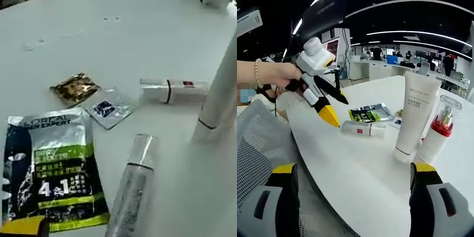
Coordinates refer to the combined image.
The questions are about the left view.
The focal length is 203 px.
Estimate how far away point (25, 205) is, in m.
0.175
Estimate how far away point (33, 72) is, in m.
0.323
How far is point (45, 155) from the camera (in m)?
0.214
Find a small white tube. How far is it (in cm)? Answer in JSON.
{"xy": [173, 90], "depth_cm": 28.0}
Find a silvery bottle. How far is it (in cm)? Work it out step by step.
Position in the image: (130, 194)
Endpoints: (118, 189), (150, 199)
Size in pixels = sqrt((150 - 118)**2 + (199 - 189)**2) = 34 px
Actual size ~ 3.1 cm
Depth = focal length * actual size / size in pixels = 203 * 3.1 / 34 = 18.5 cm
